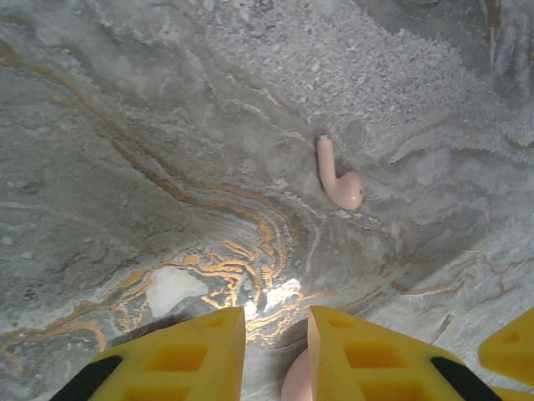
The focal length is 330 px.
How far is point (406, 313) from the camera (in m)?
0.176
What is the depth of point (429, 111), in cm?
16.2
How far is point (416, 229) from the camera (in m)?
0.170
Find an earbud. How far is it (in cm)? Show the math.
Location: (344, 190)
Endpoints: (317, 151), (358, 205)
Size in pixels = √((358 - 317)² + (205 - 151)²) = 68 px
Actual size ≈ 3.0 cm
Depth = focal length · actual size / size in pixels = 330 · 3.0 / 68 = 14.6 cm
